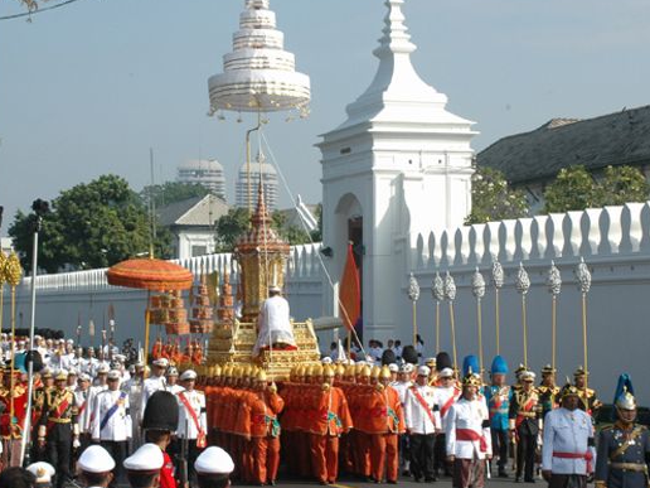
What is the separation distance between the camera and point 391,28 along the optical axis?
3477cm

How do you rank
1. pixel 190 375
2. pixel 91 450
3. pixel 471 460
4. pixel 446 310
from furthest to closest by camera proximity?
pixel 446 310 > pixel 190 375 > pixel 471 460 > pixel 91 450

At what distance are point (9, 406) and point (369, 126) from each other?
17467 mm

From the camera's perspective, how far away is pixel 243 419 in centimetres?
1691

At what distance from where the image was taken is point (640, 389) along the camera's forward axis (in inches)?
901

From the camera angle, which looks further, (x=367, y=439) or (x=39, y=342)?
(x=39, y=342)

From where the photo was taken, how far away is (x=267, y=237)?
71.1ft

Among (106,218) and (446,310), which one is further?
(106,218)

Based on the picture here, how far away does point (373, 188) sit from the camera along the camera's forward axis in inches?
1279

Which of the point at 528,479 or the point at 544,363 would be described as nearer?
the point at 528,479

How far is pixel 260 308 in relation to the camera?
20306mm

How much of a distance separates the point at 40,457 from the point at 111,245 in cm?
5592

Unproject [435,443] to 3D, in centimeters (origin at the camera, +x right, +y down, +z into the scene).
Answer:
(142, 256, 1787)

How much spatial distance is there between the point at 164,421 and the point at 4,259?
1078cm

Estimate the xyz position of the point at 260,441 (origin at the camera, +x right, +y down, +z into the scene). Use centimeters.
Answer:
(-78, 239, 1679)

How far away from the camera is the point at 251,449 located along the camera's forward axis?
16981mm

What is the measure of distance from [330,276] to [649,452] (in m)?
23.7

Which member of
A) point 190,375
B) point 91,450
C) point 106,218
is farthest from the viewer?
point 106,218

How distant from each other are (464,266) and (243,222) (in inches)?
1557

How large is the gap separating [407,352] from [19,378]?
364 inches

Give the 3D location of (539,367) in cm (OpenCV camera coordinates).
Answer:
(411, 236, 2654)

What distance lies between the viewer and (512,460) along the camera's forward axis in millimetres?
20190

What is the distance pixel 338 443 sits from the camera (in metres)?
17.2
